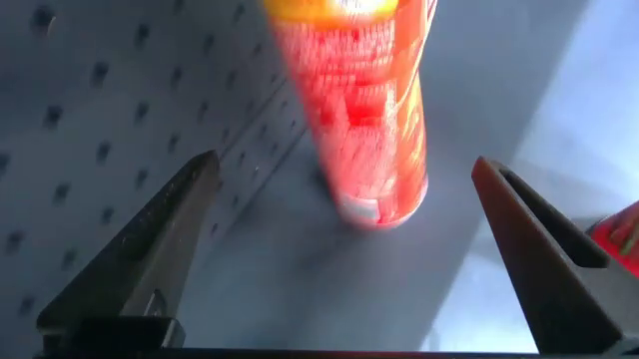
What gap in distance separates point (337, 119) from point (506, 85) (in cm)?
19.8

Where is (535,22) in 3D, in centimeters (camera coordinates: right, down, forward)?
(19.7, -14.7, 29.6)

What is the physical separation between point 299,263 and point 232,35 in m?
0.146

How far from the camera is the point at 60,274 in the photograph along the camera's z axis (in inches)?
5.93

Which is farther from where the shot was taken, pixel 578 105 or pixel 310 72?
pixel 578 105

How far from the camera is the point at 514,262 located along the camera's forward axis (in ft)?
0.327

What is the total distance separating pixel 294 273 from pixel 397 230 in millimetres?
76

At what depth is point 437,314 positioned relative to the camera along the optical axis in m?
0.191

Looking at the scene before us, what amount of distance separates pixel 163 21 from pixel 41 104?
5.8cm

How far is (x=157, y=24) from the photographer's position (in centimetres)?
14.0

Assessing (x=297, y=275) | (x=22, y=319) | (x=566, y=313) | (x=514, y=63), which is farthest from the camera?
(x=514, y=63)

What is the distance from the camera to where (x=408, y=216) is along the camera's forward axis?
0.222 metres

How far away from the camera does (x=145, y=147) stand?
159 millimetres

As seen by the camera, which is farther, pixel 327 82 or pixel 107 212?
pixel 107 212

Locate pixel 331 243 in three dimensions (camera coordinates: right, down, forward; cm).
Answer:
(0.9, 4.1, 22.5)

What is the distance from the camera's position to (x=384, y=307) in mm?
199

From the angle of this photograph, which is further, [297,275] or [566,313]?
[297,275]

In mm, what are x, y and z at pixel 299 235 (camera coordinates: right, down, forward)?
(-14, 37, 231)

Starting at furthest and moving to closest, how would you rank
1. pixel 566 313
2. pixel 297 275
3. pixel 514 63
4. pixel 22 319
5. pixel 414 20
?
pixel 514 63 > pixel 297 275 > pixel 22 319 > pixel 414 20 > pixel 566 313

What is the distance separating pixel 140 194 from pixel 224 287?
0.292 ft

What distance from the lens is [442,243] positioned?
212 mm

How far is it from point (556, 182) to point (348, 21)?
0.641ft

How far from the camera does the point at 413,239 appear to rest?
0.711ft
